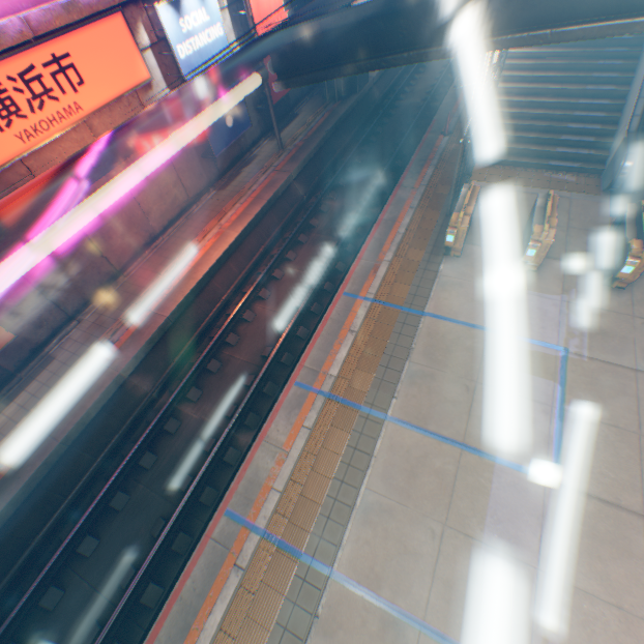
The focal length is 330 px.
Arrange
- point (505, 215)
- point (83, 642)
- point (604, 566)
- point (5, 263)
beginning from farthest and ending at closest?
point (505, 215)
point (83, 642)
point (604, 566)
point (5, 263)

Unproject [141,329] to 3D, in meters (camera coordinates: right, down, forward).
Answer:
(-5.36, 0.22, 9.82)

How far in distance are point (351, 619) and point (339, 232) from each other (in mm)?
11412

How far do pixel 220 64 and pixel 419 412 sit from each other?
6.88 m

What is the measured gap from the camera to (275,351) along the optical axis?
9764 mm

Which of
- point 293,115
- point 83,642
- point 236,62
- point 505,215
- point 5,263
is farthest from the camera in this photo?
point 293,115

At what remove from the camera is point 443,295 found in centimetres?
903

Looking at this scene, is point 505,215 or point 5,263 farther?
point 505,215

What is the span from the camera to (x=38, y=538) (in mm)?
7714

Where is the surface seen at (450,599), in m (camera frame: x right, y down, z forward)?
(2.09, 4.50, 5.39)

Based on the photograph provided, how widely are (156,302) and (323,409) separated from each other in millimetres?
6480

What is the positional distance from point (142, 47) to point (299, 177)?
673 cm

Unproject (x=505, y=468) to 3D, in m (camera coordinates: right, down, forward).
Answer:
(3.53, 2.81, 6.39)

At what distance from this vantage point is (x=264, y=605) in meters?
5.69

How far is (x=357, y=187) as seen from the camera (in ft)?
48.5

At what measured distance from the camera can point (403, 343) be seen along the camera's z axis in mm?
8348

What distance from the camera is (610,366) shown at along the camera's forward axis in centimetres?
729

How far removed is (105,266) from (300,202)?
787 cm

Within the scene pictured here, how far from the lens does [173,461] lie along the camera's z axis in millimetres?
8618

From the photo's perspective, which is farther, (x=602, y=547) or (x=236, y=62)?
(x=602, y=547)

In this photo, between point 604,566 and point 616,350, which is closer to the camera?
point 604,566

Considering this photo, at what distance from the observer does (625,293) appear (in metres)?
8.31

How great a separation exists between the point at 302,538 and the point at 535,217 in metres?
9.39
